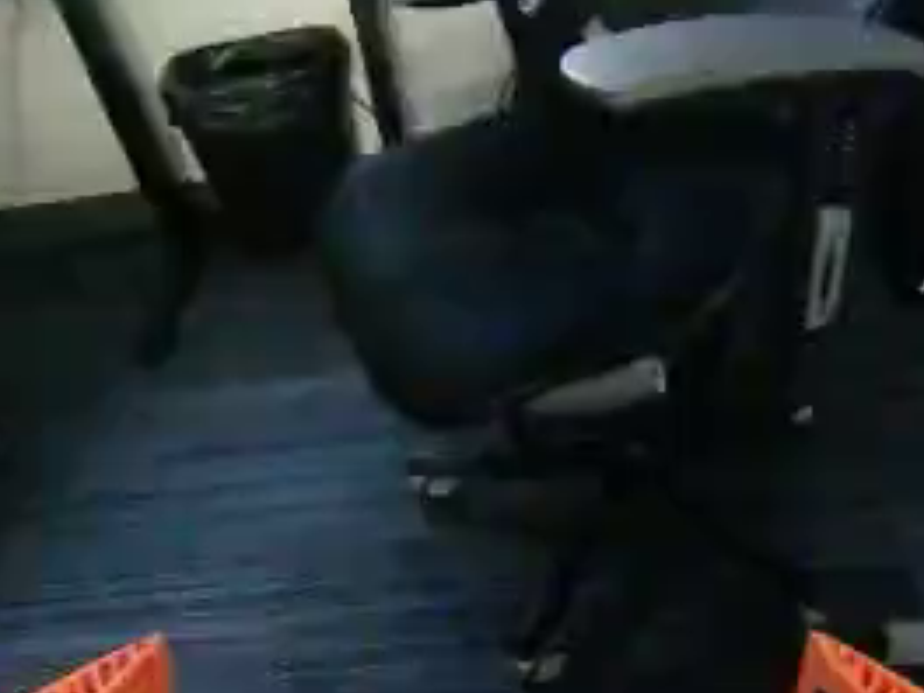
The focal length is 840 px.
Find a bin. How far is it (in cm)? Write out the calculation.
Pixel: (264, 127)
Endpoints: (196, 156), (351, 129)
Size in the image = √((351 − 196)² + (156 − 129)²) = 157 px
True size ≈ 33.0 cm
Depth = focal length × true size ÷ size in the image = 840 × 33.0 ÷ 157 = 176.6 cm
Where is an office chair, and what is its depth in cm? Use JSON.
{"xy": [628, 190], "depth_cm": 86.0}
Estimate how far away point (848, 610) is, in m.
1.092
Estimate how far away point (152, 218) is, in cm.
205.4
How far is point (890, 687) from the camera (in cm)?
15.3
